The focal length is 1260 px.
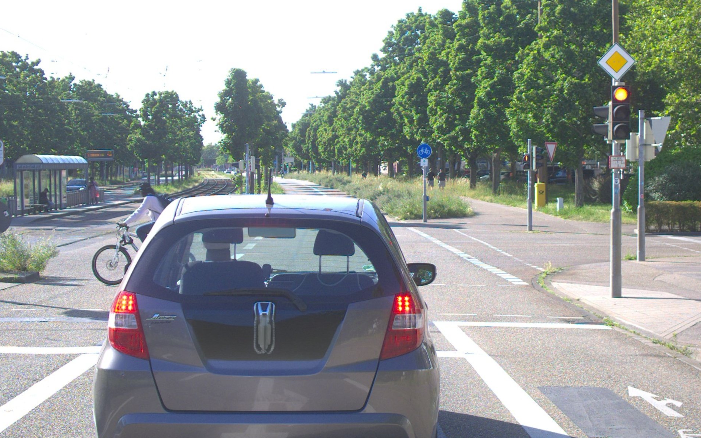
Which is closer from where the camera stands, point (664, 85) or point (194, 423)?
point (194, 423)

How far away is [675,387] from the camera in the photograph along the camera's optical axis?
10.5 meters

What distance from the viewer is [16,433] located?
807 centimetres

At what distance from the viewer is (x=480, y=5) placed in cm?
7744

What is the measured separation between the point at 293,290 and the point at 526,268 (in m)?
18.5

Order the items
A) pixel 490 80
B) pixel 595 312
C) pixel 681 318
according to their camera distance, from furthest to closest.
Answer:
pixel 490 80 → pixel 595 312 → pixel 681 318

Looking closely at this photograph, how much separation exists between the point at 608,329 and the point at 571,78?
38507 mm

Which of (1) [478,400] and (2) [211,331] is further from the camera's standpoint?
(1) [478,400]

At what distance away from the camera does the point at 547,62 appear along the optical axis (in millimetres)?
53579

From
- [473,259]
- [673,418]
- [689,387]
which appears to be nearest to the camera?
[673,418]

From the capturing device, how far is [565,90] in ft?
173

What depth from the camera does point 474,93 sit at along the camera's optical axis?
75.3 meters

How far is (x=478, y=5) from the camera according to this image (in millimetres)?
77458

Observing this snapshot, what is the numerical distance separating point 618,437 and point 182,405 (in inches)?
140

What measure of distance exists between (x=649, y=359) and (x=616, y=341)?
1494mm

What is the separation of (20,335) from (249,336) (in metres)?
8.44

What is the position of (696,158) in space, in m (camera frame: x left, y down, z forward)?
(-14.26, -2.48, 52.19)

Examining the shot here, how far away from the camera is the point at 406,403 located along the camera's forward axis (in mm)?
5758

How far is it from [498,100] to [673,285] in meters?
45.8

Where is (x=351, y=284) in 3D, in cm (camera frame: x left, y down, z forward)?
(0, 37, 720)

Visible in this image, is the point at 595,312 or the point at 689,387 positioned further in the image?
the point at 595,312

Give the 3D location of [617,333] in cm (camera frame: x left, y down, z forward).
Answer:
(-311, 133, 1478)

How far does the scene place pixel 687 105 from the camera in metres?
56.3
